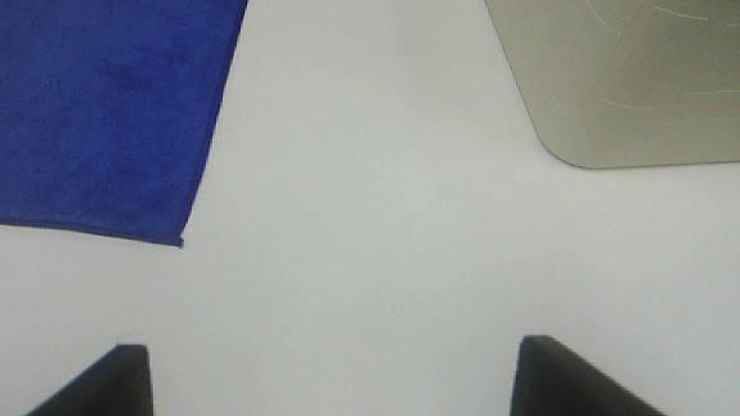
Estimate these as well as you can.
Input: how much do we translate the arm in the plane normal to the approach direction to target the royal-blue rectangular microfibre towel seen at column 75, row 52
Answer in centimetres. Digits only. Count right and down as positive.
Output: [-17.2, -1.9]
Input: what's the forward distance to the royal-blue rectangular microfibre towel from the fingertips along the approach axis
Answer in centimetres. Digits only.
Output: 37.4
